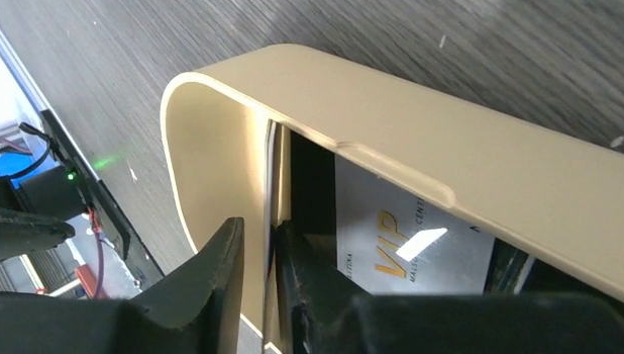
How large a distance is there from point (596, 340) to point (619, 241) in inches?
1.69

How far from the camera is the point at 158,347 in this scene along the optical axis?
44mm

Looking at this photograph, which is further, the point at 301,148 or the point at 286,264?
the point at 301,148

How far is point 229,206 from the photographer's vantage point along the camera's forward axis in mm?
180

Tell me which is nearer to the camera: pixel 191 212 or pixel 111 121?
pixel 191 212

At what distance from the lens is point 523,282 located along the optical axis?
0.369 feet

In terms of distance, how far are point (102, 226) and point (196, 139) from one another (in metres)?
0.405

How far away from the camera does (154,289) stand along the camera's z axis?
0.083 meters

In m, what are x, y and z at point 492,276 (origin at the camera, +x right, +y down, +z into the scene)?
(0.048, 0.027, 0.124)

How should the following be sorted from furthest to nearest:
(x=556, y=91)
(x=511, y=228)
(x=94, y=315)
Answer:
(x=556, y=91) > (x=511, y=228) > (x=94, y=315)

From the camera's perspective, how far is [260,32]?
6.27 inches

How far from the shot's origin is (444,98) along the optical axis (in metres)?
0.110

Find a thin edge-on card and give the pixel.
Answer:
(268,169)

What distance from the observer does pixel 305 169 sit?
5.90 inches

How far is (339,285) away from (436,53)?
2.53 inches

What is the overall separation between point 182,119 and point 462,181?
0.099m

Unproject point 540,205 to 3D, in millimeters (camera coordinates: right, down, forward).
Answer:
(37, 5, 76)

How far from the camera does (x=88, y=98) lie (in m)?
0.356
